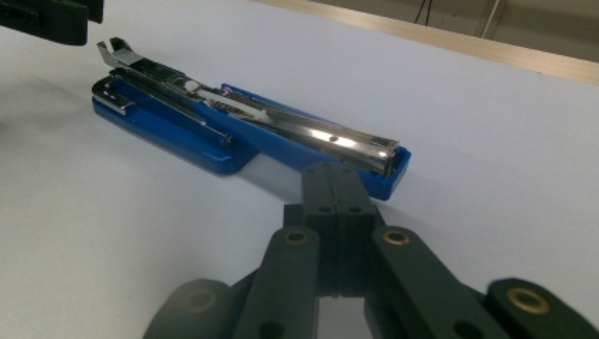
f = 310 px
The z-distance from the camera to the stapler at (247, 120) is 0.154 meters.
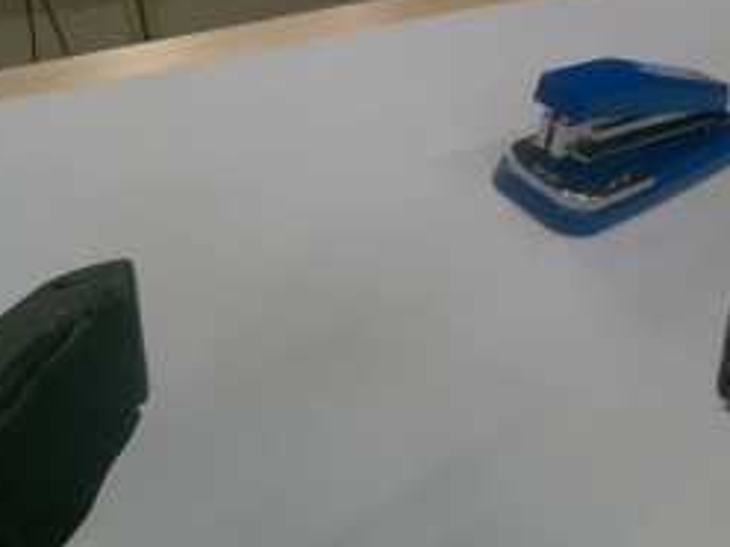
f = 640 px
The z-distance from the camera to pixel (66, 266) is 0.244 meters.
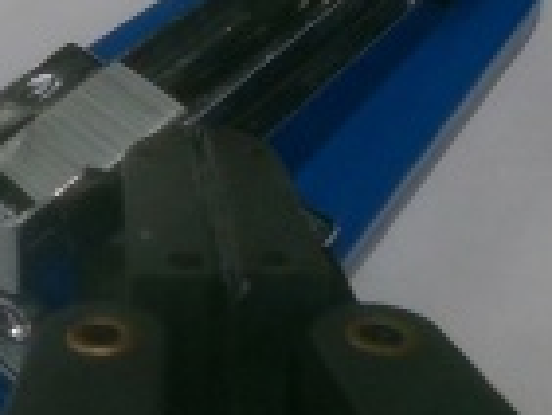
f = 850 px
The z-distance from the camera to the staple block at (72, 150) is 0.083 meters.
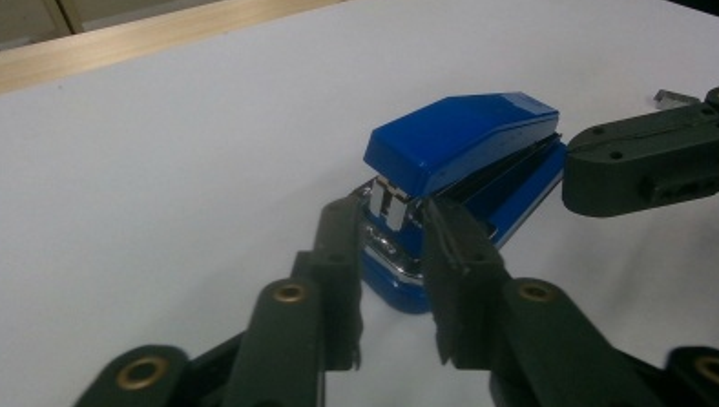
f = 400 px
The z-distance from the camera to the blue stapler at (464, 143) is 0.129 meters.
